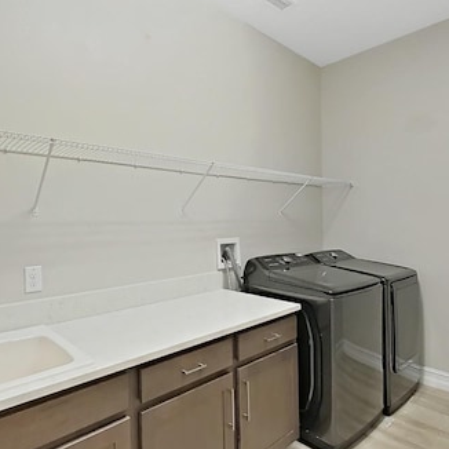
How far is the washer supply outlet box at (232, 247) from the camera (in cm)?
241.1
